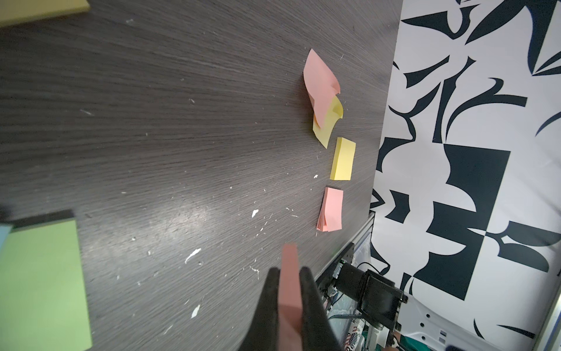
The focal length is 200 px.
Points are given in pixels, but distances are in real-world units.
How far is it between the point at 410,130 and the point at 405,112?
5.8 cm

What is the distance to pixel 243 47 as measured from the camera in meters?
0.177

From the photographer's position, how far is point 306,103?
272 mm

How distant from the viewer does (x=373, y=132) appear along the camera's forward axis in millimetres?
543

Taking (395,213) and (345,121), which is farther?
(395,213)

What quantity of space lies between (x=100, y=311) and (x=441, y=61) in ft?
2.662

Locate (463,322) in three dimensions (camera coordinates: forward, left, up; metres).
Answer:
(0.610, -0.552, -0.448)

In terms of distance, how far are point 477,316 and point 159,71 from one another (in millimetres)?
931

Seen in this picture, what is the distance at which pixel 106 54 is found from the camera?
110 mm

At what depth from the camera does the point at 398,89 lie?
25.27 inches

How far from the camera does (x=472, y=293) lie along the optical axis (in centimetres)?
58.6

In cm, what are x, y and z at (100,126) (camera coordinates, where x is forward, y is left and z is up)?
(11.4, 10.8, 2.3)

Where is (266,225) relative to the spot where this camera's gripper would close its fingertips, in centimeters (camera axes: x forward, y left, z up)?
(15.7, 2.5, -1.7)

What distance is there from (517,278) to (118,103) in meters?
0.881

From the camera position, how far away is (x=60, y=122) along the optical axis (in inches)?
4.02

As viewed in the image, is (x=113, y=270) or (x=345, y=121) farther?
(x=345, y=121)

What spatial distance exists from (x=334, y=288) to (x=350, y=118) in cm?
36.6

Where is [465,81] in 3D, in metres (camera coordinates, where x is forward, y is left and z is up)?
(0.538, -0.493, 0.224)

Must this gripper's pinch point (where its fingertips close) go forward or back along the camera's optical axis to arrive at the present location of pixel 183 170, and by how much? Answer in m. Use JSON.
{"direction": "forward", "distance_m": 0.062}

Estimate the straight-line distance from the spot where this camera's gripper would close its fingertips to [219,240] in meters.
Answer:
0.124

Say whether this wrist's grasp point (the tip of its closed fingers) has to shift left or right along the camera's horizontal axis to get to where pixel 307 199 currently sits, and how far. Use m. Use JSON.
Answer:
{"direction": "right", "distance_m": 0.035}

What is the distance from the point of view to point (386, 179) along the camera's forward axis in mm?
702

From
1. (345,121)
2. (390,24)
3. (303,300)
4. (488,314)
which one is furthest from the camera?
(488,314)

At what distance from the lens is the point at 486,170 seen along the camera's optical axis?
533 mm

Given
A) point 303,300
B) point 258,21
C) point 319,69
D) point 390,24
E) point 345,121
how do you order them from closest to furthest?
point 303,300 → point 258,21 → point 319,69 → point 345,121 → point 390,24

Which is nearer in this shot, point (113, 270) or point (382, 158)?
point (113, 270)

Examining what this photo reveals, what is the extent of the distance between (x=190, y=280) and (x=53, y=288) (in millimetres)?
92
